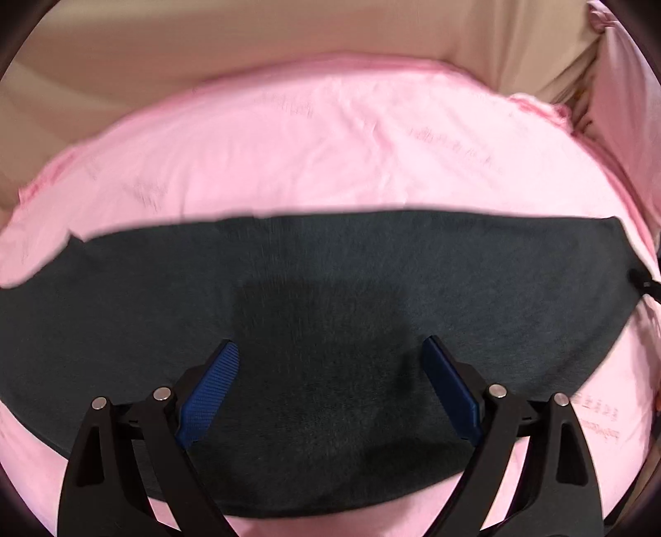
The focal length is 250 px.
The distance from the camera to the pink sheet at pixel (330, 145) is 23 centimetres.
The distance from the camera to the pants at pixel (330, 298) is 12 centimetres.
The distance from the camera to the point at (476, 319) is 12 centimetres.
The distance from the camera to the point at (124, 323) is 11 centimetres.
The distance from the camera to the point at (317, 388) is 10 centimetres.
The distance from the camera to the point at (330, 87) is 30 centimetres.
